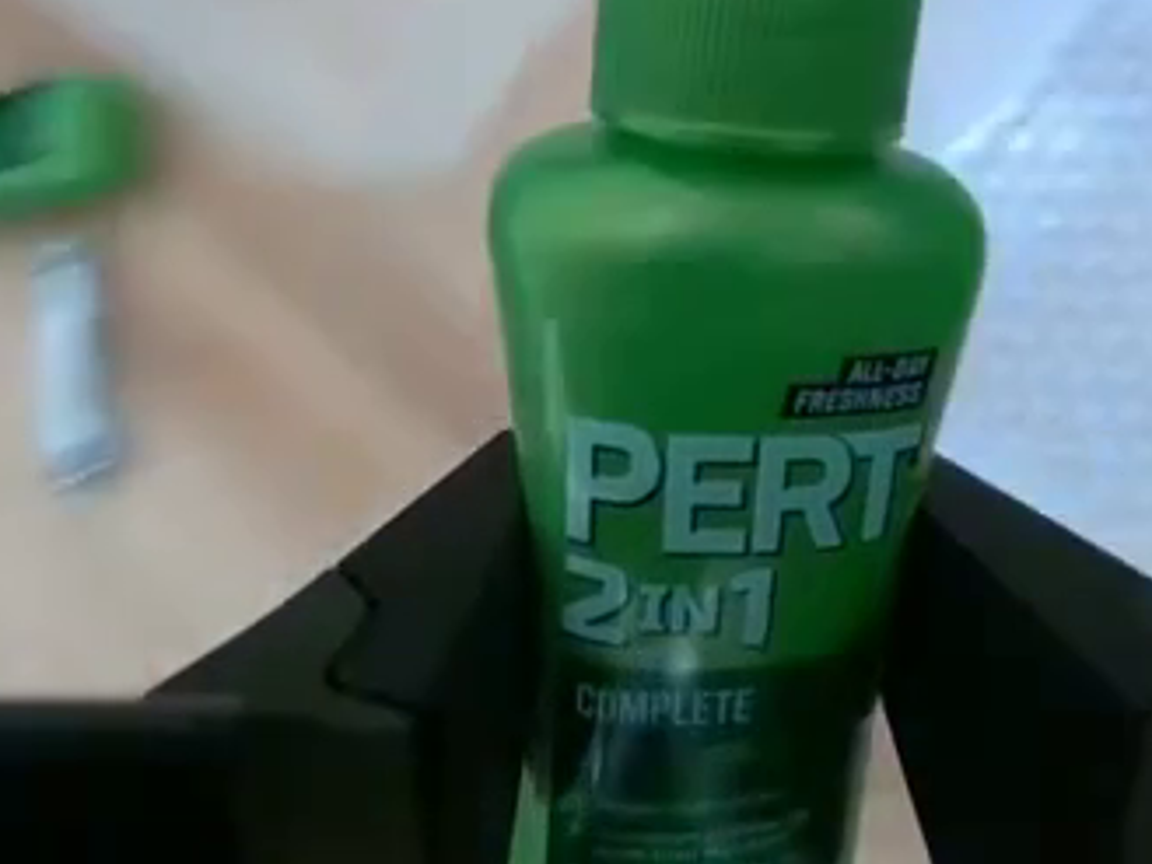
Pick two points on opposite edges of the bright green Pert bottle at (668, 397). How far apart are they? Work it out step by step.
Actual size ≈ 3.2 cm
Endpoints: (509, 397), (947, 397)
Apparent size = 947 − 509 = 438 px
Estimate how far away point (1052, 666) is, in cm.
6.6
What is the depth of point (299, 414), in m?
0.33
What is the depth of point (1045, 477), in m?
0.26
